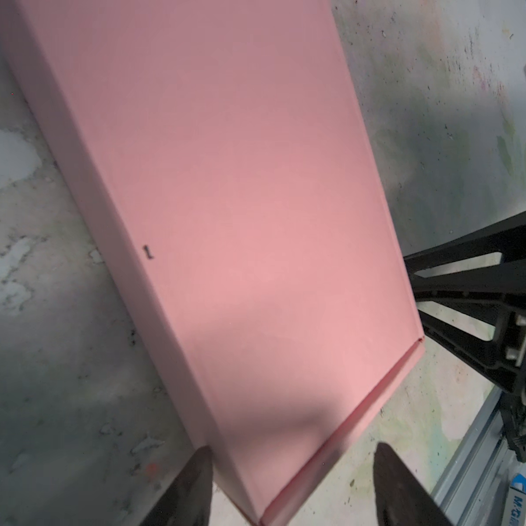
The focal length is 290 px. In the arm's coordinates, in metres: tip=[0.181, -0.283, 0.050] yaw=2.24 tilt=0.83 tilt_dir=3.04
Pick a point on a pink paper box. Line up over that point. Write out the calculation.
Pink paper box: pixel (193, 103)
Where the gripper would land: (288, 458)
Error right in the picture ~ -0.033 m
Error up in the picture ~ 0.099 m
Picture right, in the arm's axes = (cos(yaw), sin(yaw)) = (cos(2.24), sin(2.24)) = (-0.620, 0.784)
Picture up, in the arm's axes = (-sin(yaw), cos(yaw)) = (-0.784, -0.620)
Move = error right * picture right + error up * picture up = -0.033 * (-0.620, 0.784) + 0.099 * (-0.784, -0.620) = (-0.057, -0.087) m
New position = tip + move = (0.181, -0.283) + (-0.057, -0.087) = (0.124, -0.370) m
Distance to move = sqrt((-0.057)**2 + (-0.087)**2) = 0.104 m
Lined up before moving (within 0.02 m)? 0.104 >= 0.02, so no
